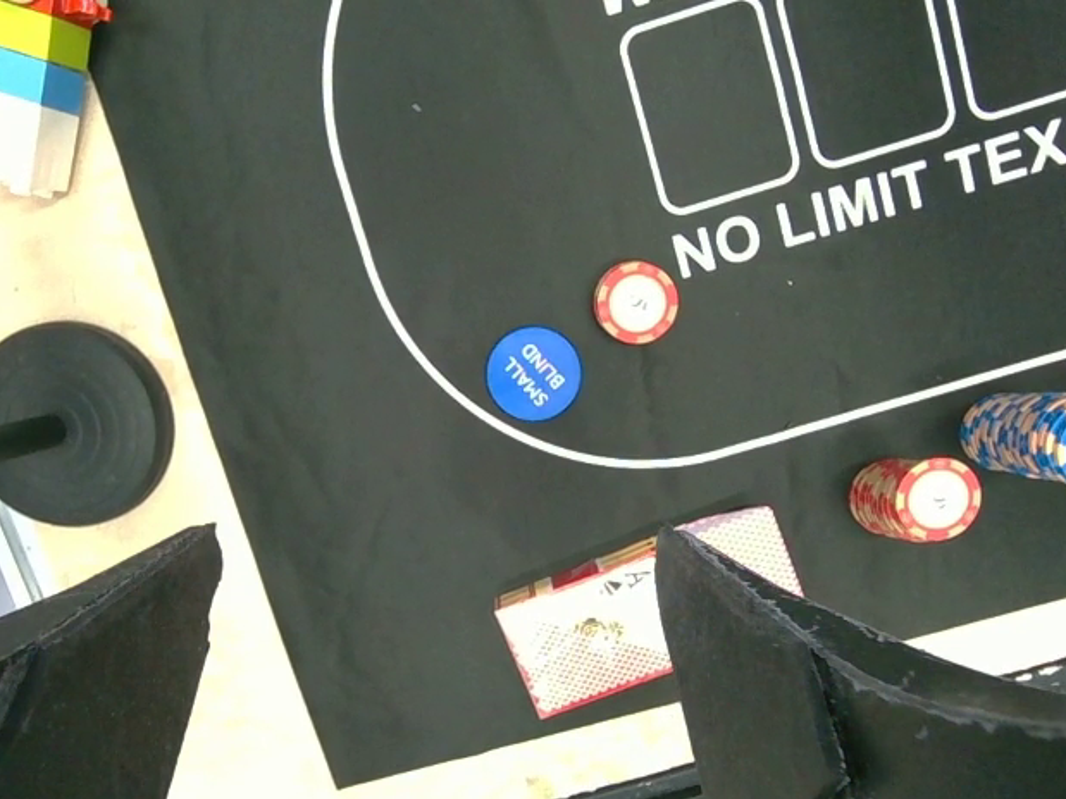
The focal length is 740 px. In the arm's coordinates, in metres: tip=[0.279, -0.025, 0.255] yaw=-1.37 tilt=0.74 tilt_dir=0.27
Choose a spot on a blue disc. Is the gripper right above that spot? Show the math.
Blue disc: at (533, 369)
Spot straight below the gripper: (483, 419)
Offset right in the image: about 0.025 m
Offset up in the image: about 0.027 m
Image right, in the arm's axes = (cos(yaw), sin(yaw)) = (cos(-1.37), sin(-1.37)) = (0.199, -0.980)
Image up, in the arm's axes = (-sin(yaw), cos(yaw)) = (0.980, 0.199)
Move = offset right * image right + offset up * image up = 0.025 * (0.199, -0.980) + 0.027 * (0.980, 0.199) = (0.031, -0.019) m
Target = tip + move = (0.279, -0.025) + (0.031, -0.019) = (0.310, -0.044) m
Length of the move = sqrt(0.031^2 + (-0.019)^2) = 0.036 m
Lined up (within 0.02 m)? 0.036 >= 0.02, so no
